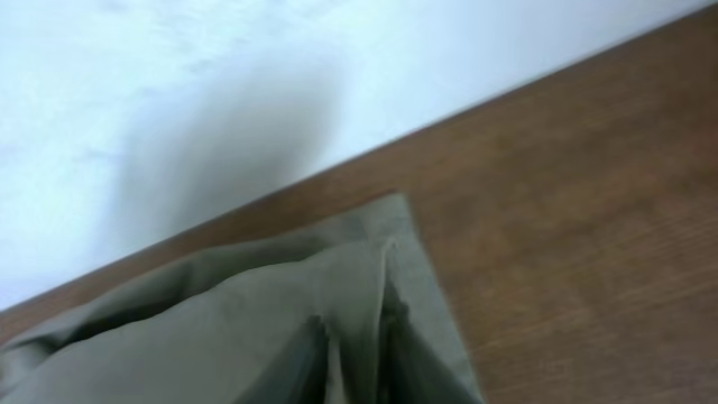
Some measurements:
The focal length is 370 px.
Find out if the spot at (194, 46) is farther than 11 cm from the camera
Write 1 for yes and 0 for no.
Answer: 1
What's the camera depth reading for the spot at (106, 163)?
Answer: 21.5 cm
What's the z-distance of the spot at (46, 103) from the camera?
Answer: 17.4 cm
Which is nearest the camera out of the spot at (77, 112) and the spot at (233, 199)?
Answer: The spot at (77, 112)
